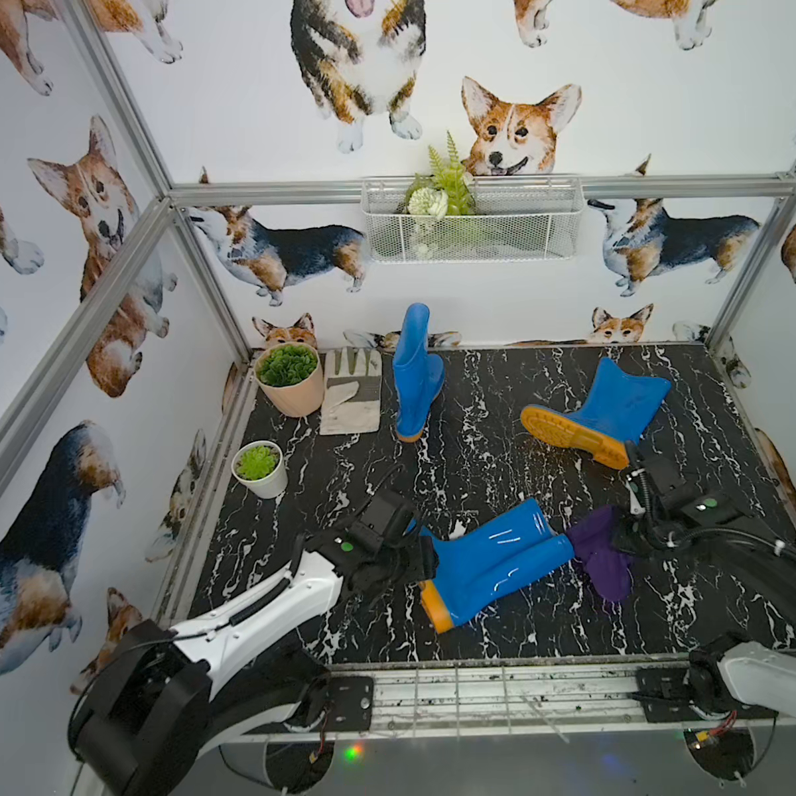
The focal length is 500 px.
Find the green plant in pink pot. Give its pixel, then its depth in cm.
(285, 365), 104.0 cm
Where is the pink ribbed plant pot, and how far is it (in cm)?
(307, 397), 102.9 cm
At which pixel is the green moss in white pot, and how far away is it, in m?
(257, 462), 0.909 m
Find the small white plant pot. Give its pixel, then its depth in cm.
(258, 464), 91.0 cm
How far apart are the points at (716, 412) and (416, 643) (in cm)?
80.6
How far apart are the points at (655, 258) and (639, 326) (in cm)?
20.2
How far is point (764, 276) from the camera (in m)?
1.085
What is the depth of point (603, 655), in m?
0.802
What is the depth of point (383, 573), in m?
0.700
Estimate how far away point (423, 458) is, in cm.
104.2
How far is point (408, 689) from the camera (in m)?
0.774
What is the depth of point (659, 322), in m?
1.251
